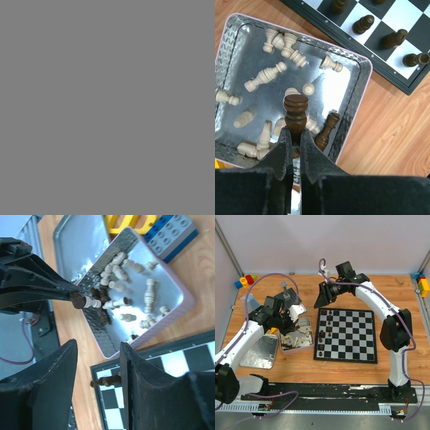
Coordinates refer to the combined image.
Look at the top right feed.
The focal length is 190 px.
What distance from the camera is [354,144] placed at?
28.8 centimetres

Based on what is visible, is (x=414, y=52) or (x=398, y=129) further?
(x=398, y=129)

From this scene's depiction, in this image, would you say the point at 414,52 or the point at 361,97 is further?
the point at 414,52

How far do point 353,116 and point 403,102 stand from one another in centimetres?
9.4

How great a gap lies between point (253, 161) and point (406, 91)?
221 mm

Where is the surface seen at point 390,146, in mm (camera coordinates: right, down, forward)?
(97, 57, 294)

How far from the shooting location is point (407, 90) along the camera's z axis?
259 millimetres

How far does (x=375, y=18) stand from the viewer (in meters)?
0.242

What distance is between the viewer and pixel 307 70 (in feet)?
0.857

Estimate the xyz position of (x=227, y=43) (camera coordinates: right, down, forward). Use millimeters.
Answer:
(-113, -76, 218)

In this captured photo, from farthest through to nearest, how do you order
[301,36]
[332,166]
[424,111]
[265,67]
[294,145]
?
[424,111]
[265,67]
[301,36]
[294,145]
[332,166]

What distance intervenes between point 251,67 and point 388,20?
0.182m

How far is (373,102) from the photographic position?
0.921 feet

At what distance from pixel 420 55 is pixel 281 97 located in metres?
0.172

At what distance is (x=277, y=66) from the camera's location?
0.244 m

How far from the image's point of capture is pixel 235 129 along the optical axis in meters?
0.264

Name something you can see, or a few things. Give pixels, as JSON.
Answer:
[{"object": "tin", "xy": [363, 71]}]

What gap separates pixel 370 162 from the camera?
29.5 cm
